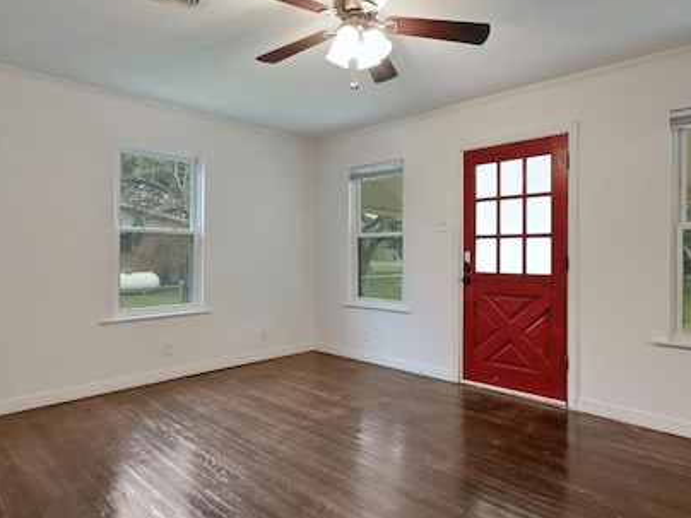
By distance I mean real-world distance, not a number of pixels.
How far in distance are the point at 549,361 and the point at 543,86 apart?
2221mm

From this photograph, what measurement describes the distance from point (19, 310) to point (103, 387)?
35.8 inches

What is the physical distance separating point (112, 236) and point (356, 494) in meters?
3.03

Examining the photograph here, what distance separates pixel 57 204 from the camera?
12.7 feet

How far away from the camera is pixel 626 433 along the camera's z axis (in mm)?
3060

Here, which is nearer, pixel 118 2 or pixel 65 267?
pixel 118 2

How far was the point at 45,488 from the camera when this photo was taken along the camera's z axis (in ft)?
8.34

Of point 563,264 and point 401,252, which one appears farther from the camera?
point 401,252

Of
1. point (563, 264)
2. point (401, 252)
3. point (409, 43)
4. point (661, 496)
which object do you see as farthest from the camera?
point (401, 252)

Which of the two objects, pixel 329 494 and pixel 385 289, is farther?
pixel 385 289

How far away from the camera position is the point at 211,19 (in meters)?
2.75

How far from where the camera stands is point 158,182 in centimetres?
454

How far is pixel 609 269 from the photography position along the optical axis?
333cm

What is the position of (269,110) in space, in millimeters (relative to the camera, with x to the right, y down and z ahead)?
(-701, -1412, 4476)

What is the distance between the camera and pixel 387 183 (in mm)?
5054

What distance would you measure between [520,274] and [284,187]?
2.85 meters

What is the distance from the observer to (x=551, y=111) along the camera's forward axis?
3628 mm

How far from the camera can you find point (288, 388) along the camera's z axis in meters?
4.18

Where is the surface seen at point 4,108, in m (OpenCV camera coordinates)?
(-2.47, -1.10, 3.60)

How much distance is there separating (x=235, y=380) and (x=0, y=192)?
7.76 feet

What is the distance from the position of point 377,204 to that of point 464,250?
4.24ft

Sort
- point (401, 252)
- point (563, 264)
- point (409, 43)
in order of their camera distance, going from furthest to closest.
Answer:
point (401, 252) → point (563, 264) → point (409, 43)

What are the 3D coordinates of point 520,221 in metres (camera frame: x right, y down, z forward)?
(1.50, -0.32, 3.87)
